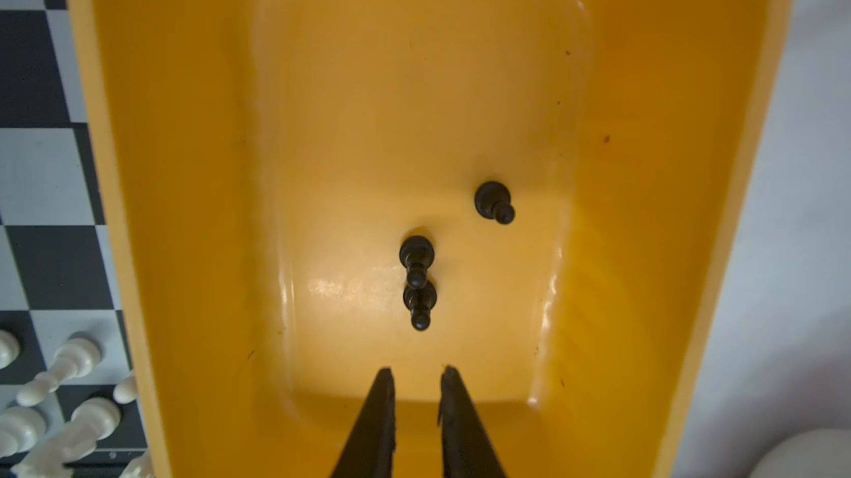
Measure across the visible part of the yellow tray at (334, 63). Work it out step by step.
True size ≈ 16.2 cm
Edge pixels: (105, 208), (739, 208)
Size in the image = 739 − 105 = 634 px
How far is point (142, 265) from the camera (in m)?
0.09
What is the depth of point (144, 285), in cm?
9.4
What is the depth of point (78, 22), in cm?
7.7
